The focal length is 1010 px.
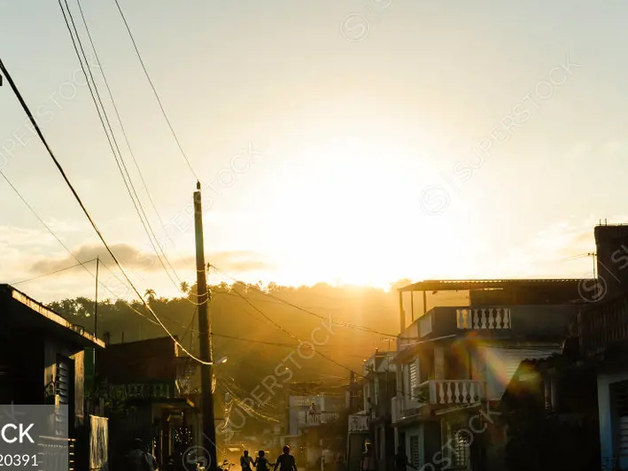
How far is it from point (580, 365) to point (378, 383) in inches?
1531

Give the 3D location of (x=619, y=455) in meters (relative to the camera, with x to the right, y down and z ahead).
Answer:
(6.68, 4.82, 22.38)

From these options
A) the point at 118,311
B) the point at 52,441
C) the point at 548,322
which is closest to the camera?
the point at 52,441

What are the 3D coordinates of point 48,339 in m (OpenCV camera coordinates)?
(-4.72, 1.85, 17.66)

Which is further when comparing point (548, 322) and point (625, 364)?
point (548, 322)

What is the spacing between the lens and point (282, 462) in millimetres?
29815

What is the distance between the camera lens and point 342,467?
72.1 m

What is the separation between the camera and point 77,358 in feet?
67.1

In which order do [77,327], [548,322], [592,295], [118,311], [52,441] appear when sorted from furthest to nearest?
[118,311] > [548,322] > [592,295] > [77,327] > [52,441]

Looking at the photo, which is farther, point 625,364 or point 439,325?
point 439,325

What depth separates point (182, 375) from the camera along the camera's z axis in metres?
38.7

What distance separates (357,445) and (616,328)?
47910mm

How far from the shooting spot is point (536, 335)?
4038 centimetres

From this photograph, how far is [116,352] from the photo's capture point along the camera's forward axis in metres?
38.6

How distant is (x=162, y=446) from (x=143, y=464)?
1238cm

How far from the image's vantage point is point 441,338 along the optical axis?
41510 millimetres

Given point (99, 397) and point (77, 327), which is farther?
point (99, 397)

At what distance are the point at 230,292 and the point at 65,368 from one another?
15.1 meters

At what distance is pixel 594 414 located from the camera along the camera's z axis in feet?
82.3

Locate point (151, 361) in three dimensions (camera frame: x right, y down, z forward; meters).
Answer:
(-6.10, 4.75, 37.61)

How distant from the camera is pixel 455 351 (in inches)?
1674

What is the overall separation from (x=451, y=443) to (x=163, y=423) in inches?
487

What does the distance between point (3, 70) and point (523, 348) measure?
32.9 m
